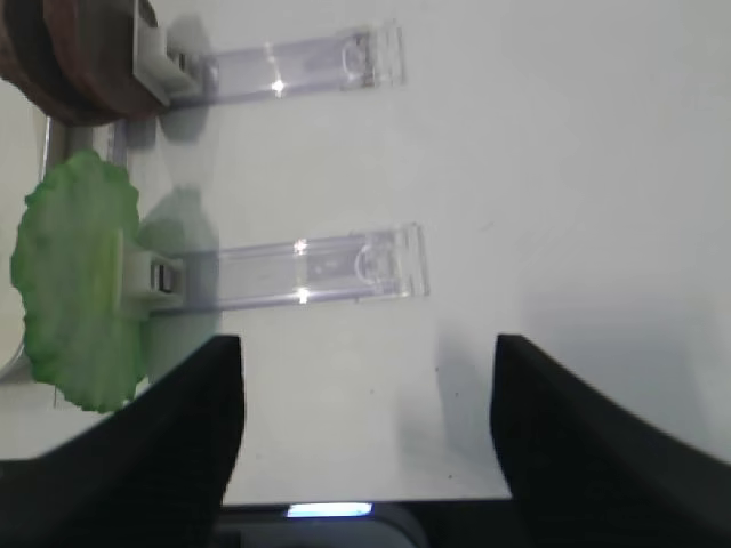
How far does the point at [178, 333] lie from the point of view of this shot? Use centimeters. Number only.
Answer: 29.4
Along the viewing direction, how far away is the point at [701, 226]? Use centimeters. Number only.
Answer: 27.3
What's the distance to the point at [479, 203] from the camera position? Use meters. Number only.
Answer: 0.291
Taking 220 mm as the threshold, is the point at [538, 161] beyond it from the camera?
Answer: Yes.
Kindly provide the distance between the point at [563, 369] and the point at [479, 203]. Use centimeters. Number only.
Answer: 20.0
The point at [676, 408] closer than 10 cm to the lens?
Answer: No.
